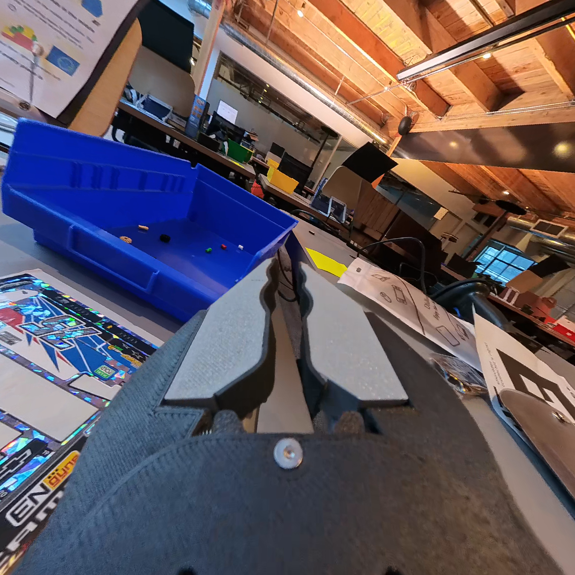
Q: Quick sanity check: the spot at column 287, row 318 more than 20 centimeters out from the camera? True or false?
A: True.
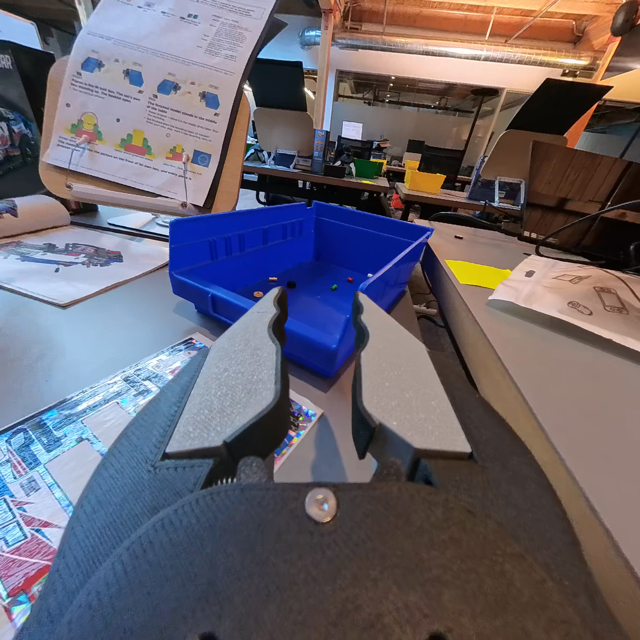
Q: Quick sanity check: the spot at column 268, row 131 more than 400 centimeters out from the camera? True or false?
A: False.
